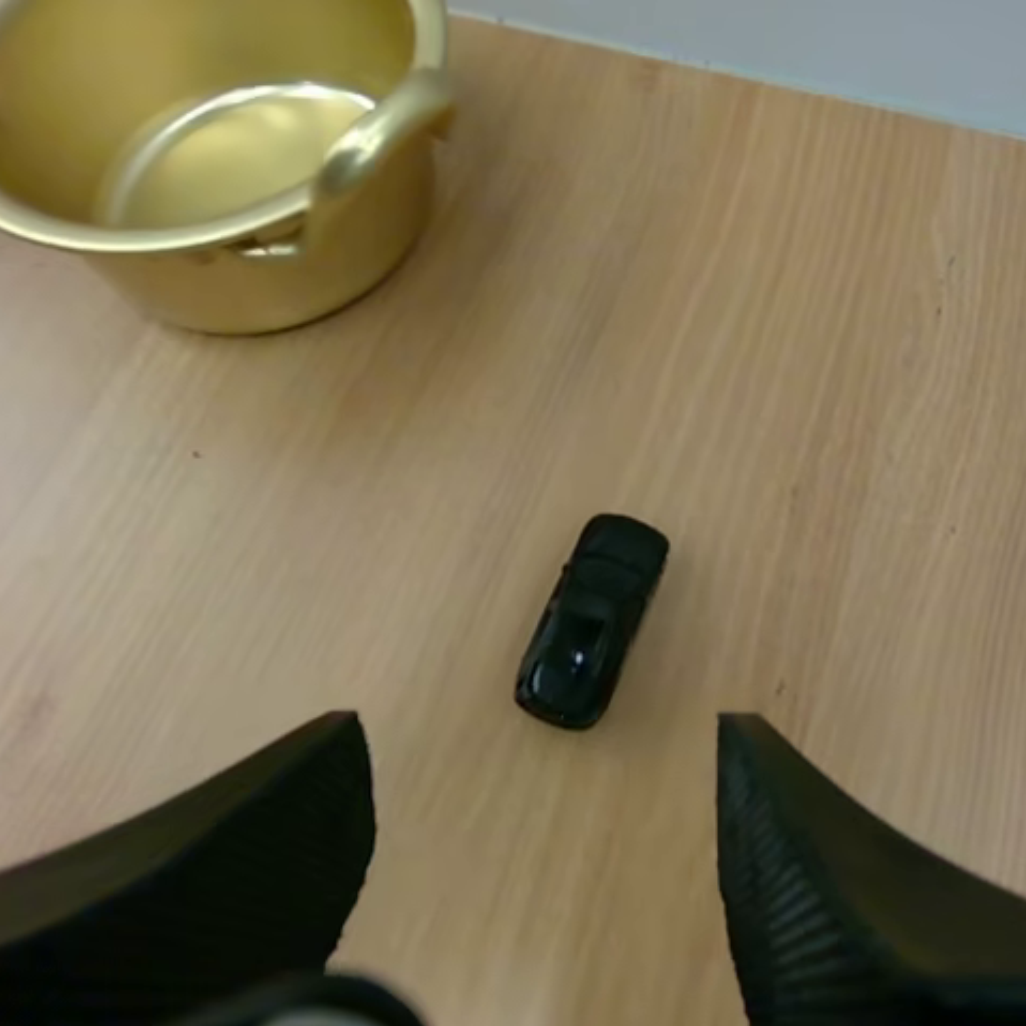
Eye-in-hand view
Q: From this photo, how wide is the black toy car?
A: 2.7 cm
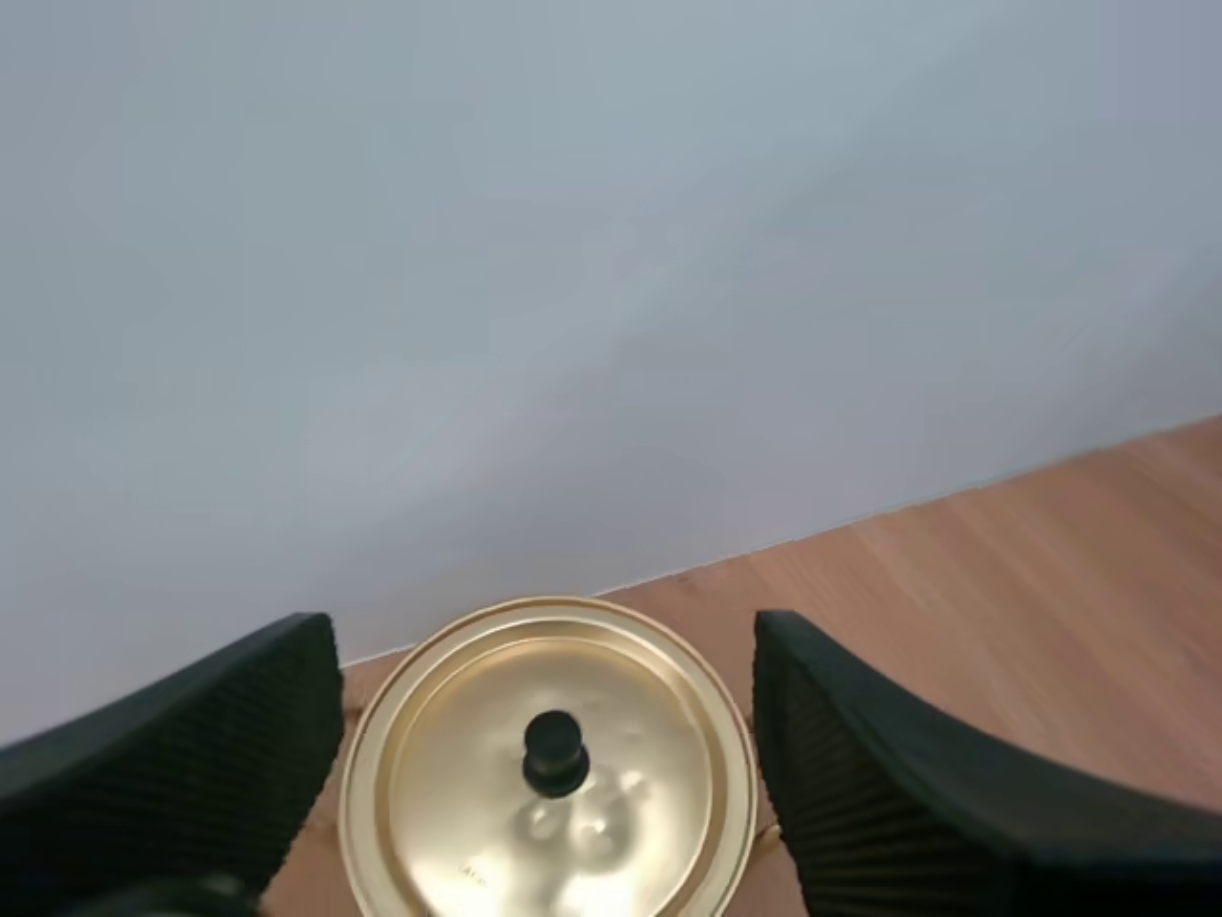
Q: From this photo, how wide is the black knob?
A: 2.5 cm
